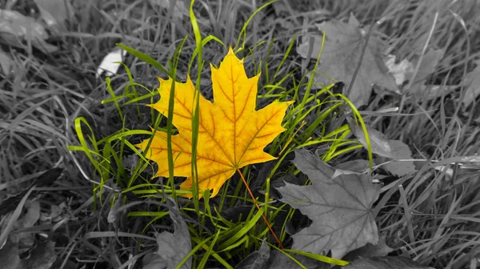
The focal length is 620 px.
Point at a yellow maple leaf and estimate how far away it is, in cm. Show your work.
Position in the image: (216, 127)
Edges: (155, 174), (291, 102)
Apparent size = √((291 − 155)² + (174 − 102)²) = 154 px
Real size ≈ 12.8 cm
Depth = focal length × real size ÷ apparent size = 620 × 12.8 ÷ 154 = 51.5 cm
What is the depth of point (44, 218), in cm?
58.5
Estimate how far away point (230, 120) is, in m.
0.512
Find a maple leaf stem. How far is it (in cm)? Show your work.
Position in the image: (258, 209)
Edges: (237, 169), (282, 248)
Apparent size = √((282 − 237)² + (248 − 169)²) = 91 px
Real size ≈ 7.7 cm
Depth = focal length × real size ÷ apparent size = 620 × 7.7 ÷ 91 = 52.5 cm
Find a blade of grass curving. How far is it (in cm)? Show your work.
Position in the image: (171, 122)
Edges: (176, 203), (186, 37)
Apparent size = √((186 − 176)² + (203 − 37)²) = 166 px
Real size ≈ 12.6 cm
Depth = focal length × real size ÷ apparent size = 620 × 12.6 ÷ 166 = 47.1 cm
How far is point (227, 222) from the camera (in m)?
0.529
